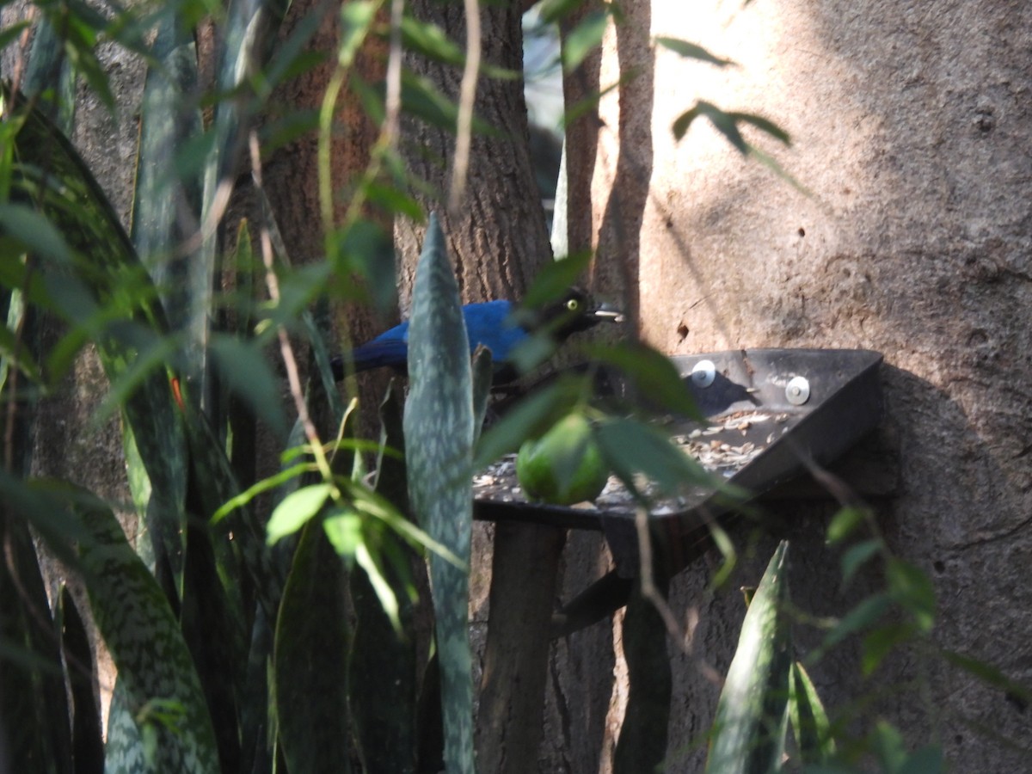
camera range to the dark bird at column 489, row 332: 1.9 m
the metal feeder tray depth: 1.4 m
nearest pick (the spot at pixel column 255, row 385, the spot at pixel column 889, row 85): the spot at pixel column 255, row 385
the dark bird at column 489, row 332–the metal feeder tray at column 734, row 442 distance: 0.5 m
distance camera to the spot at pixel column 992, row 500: 1.5 m
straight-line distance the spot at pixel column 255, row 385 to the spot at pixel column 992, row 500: 0.8 m
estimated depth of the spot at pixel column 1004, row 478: 1.5 m
